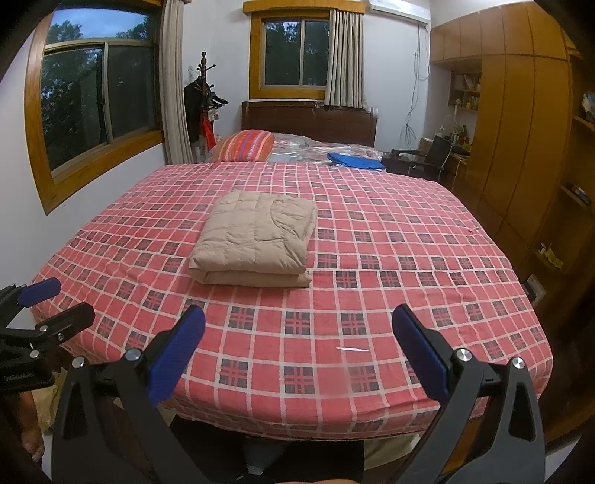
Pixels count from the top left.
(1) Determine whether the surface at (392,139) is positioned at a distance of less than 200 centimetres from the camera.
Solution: no
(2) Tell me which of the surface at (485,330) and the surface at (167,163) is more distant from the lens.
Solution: the surface at (167,163)
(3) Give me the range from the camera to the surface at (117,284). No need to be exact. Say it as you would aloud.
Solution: thirty-four centimetres
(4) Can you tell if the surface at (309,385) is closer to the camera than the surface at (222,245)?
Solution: yes
